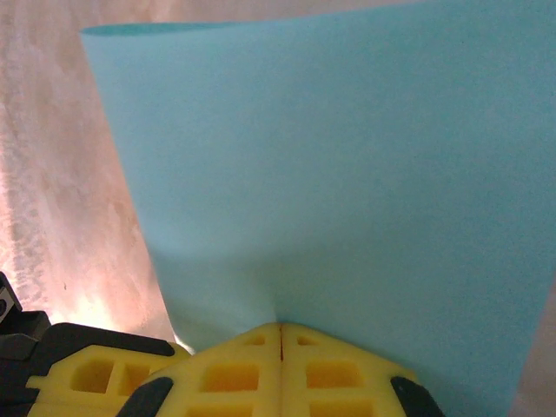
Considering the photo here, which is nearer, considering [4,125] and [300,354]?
[300,354]

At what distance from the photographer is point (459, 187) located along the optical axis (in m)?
0.06

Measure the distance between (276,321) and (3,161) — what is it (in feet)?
0.93

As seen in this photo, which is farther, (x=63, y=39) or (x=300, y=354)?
(x=63, y=39)

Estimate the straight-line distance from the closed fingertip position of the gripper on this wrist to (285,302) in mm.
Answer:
11

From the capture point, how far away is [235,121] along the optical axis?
0.286 ft

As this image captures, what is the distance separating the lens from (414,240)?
6.8 centimetres

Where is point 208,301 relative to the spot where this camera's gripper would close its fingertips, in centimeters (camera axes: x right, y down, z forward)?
(-2.5, -0.5, 2.3)

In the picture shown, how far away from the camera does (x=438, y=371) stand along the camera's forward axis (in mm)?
68

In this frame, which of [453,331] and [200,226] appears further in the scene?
[200,226]

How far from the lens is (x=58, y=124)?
17.6 cm

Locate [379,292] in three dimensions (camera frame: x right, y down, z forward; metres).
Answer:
(0.022, 0.018, 0.075)

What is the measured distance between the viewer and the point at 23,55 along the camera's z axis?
0.629 feet

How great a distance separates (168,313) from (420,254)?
0.342ft

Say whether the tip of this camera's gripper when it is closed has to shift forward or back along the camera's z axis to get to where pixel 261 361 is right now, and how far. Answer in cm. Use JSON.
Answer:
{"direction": "back", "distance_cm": 2.3}

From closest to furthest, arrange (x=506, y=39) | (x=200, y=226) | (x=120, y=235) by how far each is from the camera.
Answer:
(x=506, y=39), (x=200, y=226), (x=120, y=235)

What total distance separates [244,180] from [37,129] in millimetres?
176

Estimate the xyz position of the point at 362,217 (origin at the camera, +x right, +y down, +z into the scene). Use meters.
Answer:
(0.018, 0.001, 0.073)

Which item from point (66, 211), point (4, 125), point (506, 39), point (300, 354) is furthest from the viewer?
point (4, 125)

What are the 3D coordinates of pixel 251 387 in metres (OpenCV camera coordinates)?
(-0.006, 0.037, 0.072)

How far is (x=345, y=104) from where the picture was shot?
6.9 centimetres

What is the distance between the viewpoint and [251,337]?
0.267 feet

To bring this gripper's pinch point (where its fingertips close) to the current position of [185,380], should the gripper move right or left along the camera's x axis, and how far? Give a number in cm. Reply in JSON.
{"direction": "left", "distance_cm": 1.8}

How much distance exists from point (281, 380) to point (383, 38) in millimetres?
65

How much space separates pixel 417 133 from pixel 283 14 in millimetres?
41

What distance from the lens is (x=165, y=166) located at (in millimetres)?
113

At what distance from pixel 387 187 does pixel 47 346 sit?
0.11 m
